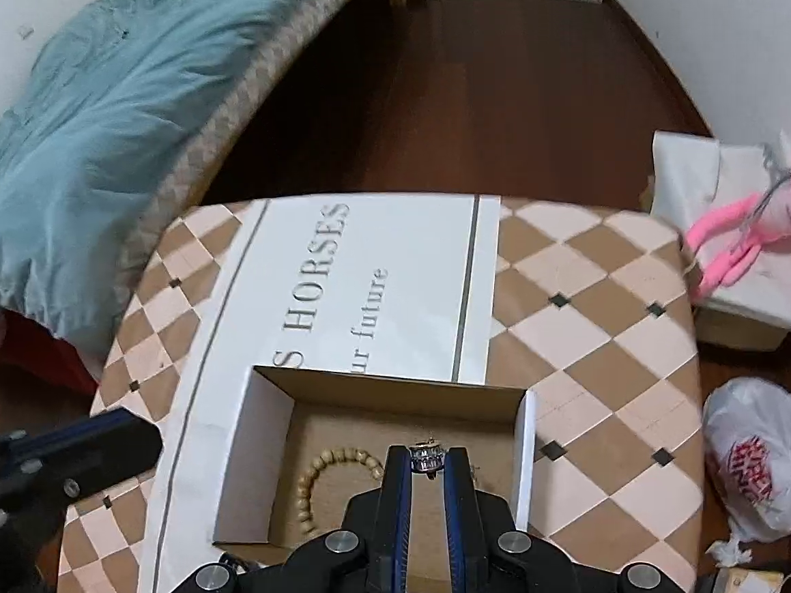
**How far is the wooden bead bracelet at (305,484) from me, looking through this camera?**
0.287 meters

